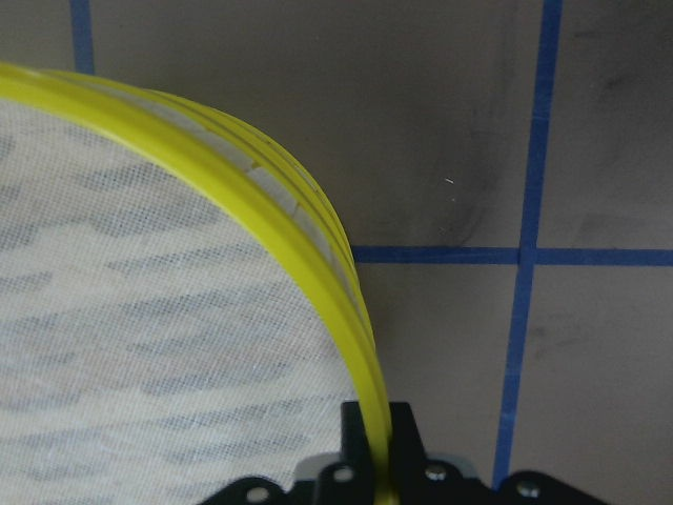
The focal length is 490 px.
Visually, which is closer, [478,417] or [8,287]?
[8,287]

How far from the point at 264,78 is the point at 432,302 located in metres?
0.169

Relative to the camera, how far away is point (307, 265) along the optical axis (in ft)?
0.365

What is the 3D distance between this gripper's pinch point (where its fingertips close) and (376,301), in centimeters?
15.1

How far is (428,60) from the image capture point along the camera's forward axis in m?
0.275

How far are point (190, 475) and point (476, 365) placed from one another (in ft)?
0.679

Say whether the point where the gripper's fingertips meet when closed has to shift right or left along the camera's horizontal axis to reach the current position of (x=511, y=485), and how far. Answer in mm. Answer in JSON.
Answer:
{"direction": "right", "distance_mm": 26}

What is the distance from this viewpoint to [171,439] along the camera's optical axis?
16.0cm

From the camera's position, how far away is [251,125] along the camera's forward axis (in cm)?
28.4

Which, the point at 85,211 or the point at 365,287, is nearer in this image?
the point at 85,211

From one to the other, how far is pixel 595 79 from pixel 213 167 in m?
0.256

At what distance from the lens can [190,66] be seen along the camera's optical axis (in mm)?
276

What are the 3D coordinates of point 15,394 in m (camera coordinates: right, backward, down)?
(-0.104, -0.153, 0.046)

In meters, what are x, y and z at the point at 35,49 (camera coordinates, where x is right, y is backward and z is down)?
(-0.174, -0.273, -0.113)

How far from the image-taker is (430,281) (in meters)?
0.304

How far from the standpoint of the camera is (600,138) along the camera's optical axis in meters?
0.285

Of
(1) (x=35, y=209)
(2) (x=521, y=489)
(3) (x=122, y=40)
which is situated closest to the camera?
(2) (x=521, y=489)

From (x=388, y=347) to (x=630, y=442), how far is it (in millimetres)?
182

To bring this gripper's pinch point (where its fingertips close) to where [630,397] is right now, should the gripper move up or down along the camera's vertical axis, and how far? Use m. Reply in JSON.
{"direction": "down", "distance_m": 0.039}

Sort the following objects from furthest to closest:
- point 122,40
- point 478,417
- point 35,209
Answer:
point 478,417
point 122,40
point 35,209

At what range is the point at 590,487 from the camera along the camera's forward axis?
34.0 cm

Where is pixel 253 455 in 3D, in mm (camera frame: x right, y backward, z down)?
(-30, -163, 69)

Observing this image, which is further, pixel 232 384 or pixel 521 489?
pixel 232 384

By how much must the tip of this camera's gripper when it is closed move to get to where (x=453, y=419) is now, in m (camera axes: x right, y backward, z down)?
(0.064, -0.167, 0.054)

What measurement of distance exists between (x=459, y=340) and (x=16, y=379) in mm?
241

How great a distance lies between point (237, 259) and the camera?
14.2cm

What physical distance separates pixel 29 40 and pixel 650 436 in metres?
0.462
